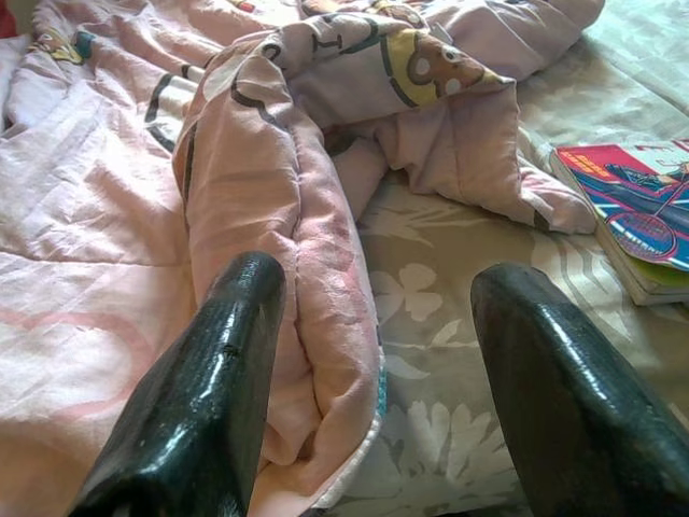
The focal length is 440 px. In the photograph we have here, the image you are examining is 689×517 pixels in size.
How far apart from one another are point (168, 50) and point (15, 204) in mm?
260

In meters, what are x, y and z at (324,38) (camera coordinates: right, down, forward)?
(-0.012, -0.116, 0.228)

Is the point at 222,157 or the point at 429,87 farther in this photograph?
the point at 429,87

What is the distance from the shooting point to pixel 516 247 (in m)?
0.255

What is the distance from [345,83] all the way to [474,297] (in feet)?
0.588

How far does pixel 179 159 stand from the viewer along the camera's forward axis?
0.238 meters

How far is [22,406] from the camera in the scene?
184 mm

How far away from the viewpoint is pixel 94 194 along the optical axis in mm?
284

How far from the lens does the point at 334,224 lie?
19.6cm

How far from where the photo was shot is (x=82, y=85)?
0.387 meters

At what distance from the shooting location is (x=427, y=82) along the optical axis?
0.807ft

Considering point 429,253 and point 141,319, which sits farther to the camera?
point 429,253

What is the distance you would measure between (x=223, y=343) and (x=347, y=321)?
0.114 meters

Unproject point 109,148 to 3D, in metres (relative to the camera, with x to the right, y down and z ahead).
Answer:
(-0.180, -0.081, 0.323)

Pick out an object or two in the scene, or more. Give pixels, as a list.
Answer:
- quilt (290, 281)

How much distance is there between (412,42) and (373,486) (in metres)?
0.233

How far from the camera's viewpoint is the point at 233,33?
465 mm

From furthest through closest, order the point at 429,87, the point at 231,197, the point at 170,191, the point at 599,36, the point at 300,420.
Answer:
the point at 599,36 → the point at 170,191 → the point at 429,87 → the point at 231,197 → the point at 300,420
